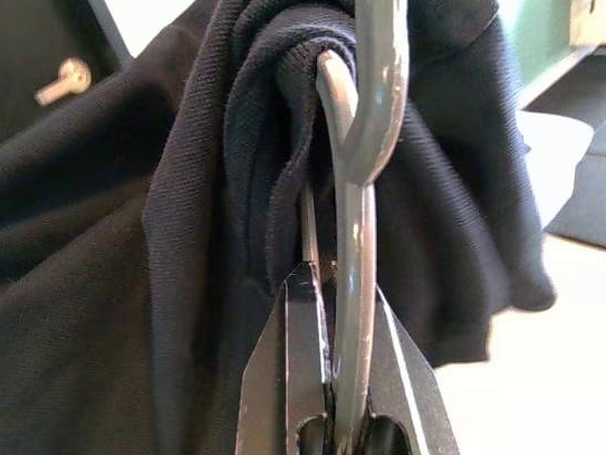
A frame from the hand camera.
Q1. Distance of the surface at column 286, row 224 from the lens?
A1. approx. 9.1 centimetres

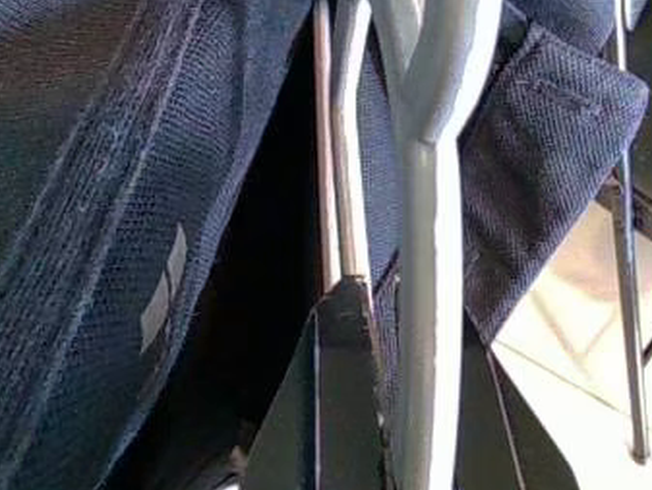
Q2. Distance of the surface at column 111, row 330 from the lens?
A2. approx. 8.0 centimetres

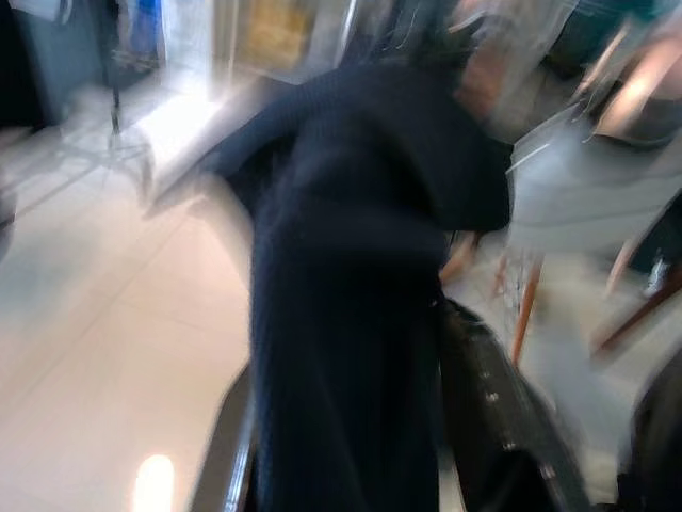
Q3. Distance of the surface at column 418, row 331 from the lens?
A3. approx. 9.4 centimetres

